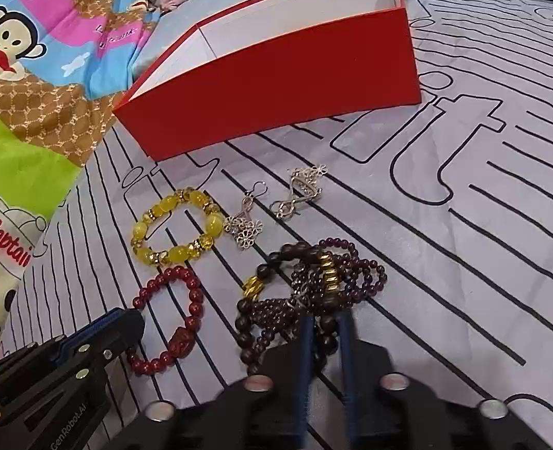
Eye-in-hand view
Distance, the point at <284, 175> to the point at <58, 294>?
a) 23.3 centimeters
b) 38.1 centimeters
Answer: a
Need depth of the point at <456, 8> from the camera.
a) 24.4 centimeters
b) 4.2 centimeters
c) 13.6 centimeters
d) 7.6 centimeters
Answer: a
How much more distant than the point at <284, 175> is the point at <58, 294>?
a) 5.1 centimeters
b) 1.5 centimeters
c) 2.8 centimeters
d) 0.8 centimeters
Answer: a
